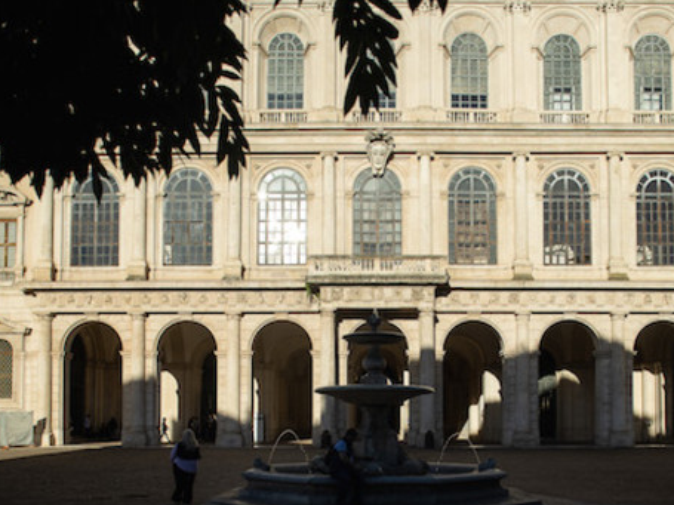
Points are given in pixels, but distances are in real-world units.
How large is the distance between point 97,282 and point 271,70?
9954 millimetres

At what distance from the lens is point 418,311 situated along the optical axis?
133ft

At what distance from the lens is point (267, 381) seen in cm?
4766

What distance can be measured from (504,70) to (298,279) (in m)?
10.7

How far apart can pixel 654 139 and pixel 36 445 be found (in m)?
24.3

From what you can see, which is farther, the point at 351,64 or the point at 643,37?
the point at 643,37

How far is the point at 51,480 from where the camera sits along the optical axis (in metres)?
26.5

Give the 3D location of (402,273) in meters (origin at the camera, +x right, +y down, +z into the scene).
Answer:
(2.25, 0.72, 40.20)

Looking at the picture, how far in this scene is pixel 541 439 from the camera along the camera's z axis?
147 feet

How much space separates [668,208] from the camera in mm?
41456

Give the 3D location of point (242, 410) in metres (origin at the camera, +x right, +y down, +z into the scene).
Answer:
(-3.32, 5.56, 41.21)

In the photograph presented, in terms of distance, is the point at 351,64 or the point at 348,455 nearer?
the point at 351,64

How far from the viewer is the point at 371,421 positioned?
21318mm

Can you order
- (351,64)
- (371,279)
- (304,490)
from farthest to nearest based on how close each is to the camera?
1. (371,279)
2. (304,490)
3. (351,64)

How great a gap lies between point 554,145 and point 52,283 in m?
18.5

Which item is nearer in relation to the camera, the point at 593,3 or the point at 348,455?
the point at 348,455

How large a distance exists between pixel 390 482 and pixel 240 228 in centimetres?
2428

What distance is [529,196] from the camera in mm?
41557

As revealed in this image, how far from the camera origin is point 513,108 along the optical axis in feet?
138

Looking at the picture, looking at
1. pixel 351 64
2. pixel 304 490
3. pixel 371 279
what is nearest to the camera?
pixel 351 64

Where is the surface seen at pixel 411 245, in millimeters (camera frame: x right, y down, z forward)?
(2640, -264, 41473)

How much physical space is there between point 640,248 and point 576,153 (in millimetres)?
4082

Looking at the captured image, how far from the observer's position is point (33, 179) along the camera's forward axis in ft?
23.9
